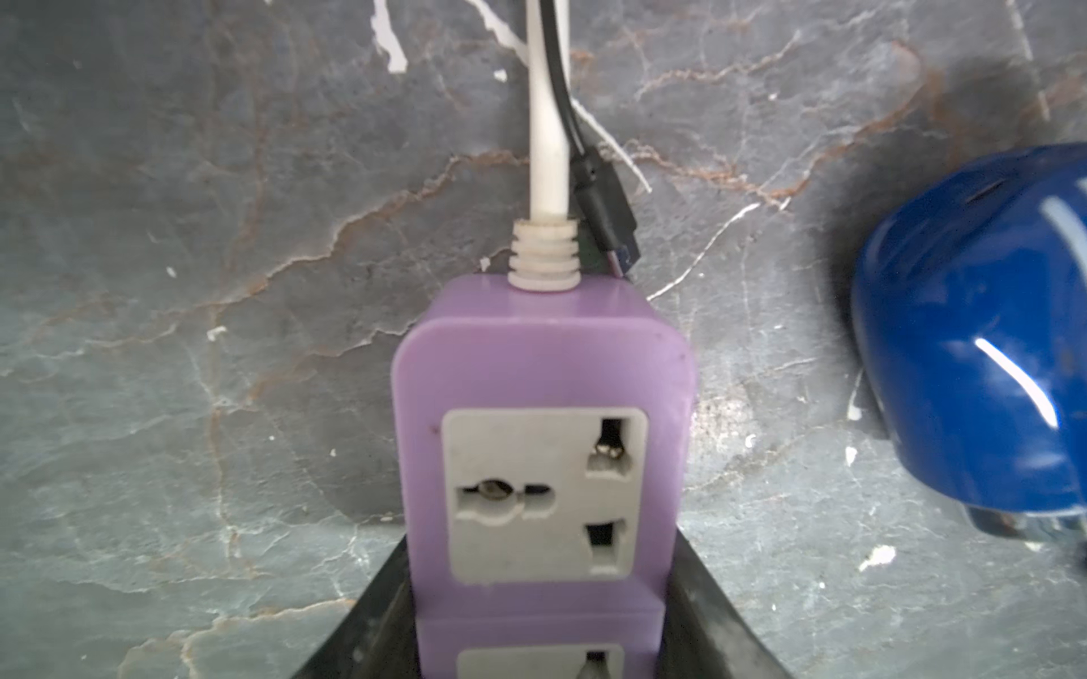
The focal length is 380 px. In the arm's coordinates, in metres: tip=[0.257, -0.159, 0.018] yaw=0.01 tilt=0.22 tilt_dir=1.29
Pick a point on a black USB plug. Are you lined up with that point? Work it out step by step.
Black USB plug: pixel (607, 216)
Going straight down, the gripper lands at: (539, 512)
Error right in the picture: about 0.014 m
Error up in the picture: about 0.073 m
Picture right, in the arm's axes = (cos(yaw), sin(yaw)) = (cos(0.01), sin(0.01)) = (1.000, 0.010)
Picture up, in the arm's axes = (-sin(yaw), cos(yaw)) = (-0.010, 1.000)
Move = error right * picture right + error up * picture up = 0.014 * (1.000, 0.010) + 0.073 * (-0.010, 1.000) = (0.013, 0.073) m
Target = tip + move = (0.257, -0.159) + (0.013, 0.073) = (0.270, -0.086) m
Distance to move = sqrt(0.013^2 + 0.073^2) = 0.074 m
Lined up (within 0.02 m)? 0.074 >= 0.02, so no
